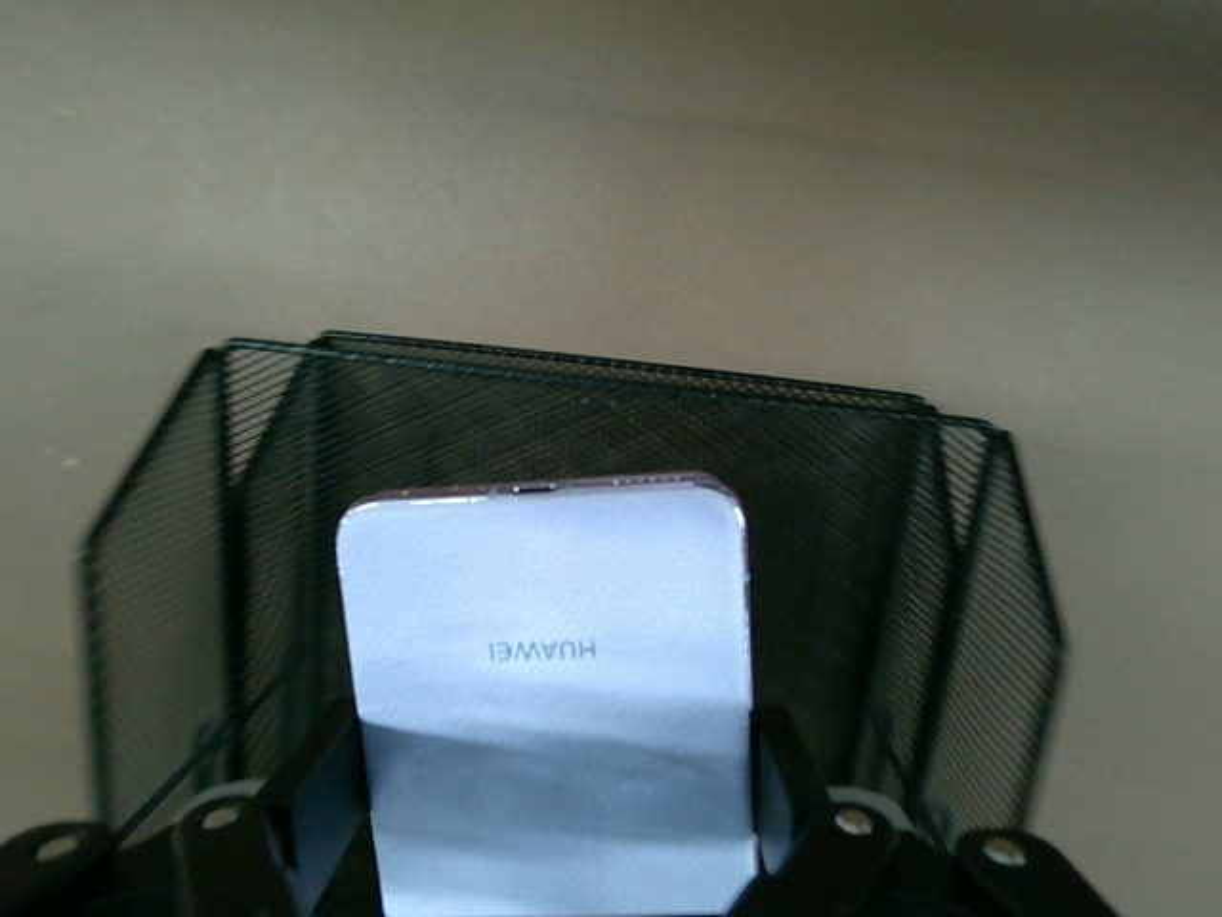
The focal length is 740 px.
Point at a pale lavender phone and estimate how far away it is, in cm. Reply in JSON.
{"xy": [547, 688], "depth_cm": 13.6}
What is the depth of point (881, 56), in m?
0.265
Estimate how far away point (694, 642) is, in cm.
13.4
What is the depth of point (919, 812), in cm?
25.7
